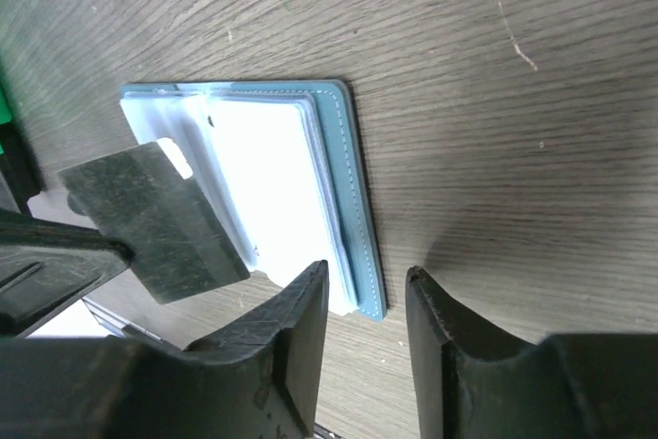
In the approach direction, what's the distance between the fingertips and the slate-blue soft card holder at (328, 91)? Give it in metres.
0.032 m more.

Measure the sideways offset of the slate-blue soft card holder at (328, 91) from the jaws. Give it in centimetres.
Probably 1.1 cm left.

